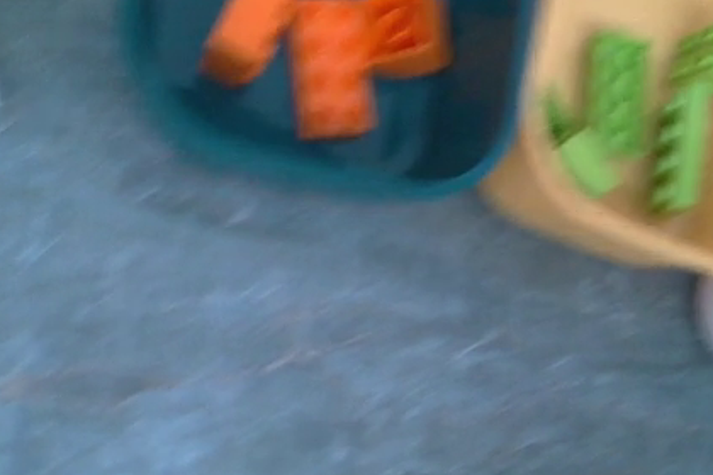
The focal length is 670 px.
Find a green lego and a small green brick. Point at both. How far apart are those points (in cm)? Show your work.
Green lego: pixel (686, 117), depth ≈ 33.9 cm
Small green brick: pixel (588, 163), depth ≈ 31.5 cm
Difference in the image plane ≈ 6.9 cm
Depth difference = 33.9 − 31.5 = 2.4 cm
Total distance = √(difference in the image plane² + depth difference²) = √(6.9² + 2.4²) = 7.3 cm
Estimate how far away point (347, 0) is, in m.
0.305
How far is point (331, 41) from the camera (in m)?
0.304
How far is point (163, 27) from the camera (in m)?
0.294
